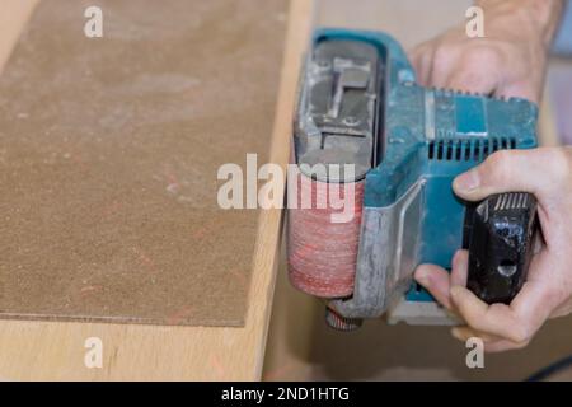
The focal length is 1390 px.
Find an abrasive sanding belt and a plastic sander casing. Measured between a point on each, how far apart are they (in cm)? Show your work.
Abrasive sanding belt: at (323, 242), depth: about 88.0 cm
Plastic sander casing: at (385, 174), depth: about 86.0 cm
Offset in the image plane: about 5.7 cm
Depth offset = 88.0 - 86.0 = 2.0 cm
Distance = sqrt(offset in the image plane^2 + depth offset^2) = sqrt(5.7^2 + 2.0^2) = 6.0 cm
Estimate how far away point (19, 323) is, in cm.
83.7
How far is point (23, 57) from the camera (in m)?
1.054
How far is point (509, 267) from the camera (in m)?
0.886
